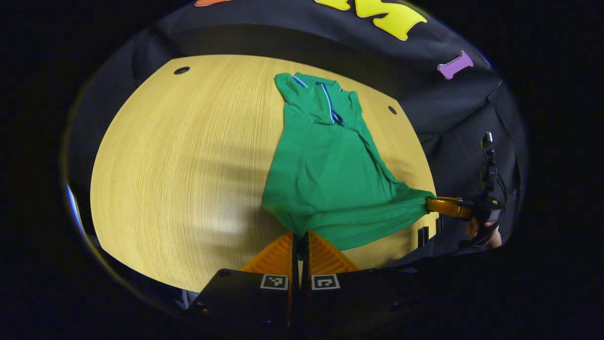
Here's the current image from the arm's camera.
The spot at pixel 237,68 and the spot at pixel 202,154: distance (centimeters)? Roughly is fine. 36cm
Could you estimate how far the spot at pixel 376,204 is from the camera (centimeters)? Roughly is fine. 32cm
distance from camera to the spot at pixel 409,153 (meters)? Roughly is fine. 0.47m
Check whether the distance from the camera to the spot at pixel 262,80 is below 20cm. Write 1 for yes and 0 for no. 0
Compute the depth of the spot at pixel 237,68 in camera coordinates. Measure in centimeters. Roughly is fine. 36cm
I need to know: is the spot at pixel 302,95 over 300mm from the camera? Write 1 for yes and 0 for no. 1
